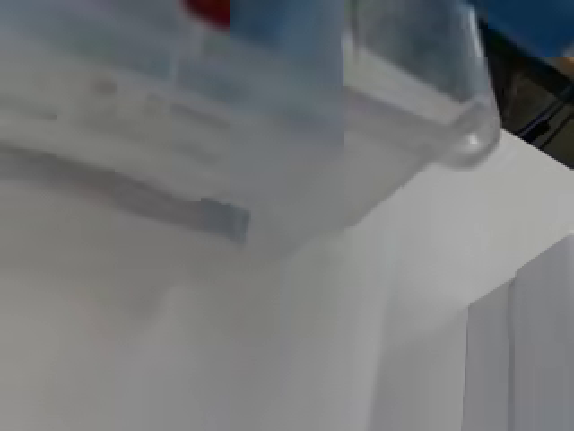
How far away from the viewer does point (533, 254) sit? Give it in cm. 50.2 centimeters
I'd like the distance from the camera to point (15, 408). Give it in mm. 267 millimeters
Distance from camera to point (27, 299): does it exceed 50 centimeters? No
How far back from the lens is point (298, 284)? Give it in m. 0.375 meters
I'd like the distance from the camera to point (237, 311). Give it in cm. 34.5 centimeters
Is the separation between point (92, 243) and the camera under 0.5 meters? Yes
